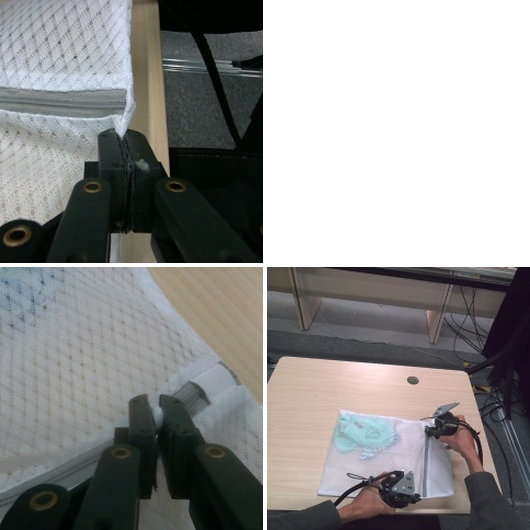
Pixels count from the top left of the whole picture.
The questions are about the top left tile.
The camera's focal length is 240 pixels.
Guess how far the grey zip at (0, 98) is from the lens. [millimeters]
137

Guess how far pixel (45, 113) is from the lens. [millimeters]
131

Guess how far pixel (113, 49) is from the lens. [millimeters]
142

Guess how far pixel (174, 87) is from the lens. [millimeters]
1115

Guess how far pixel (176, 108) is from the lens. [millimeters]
1043

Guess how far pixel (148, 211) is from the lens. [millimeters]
79

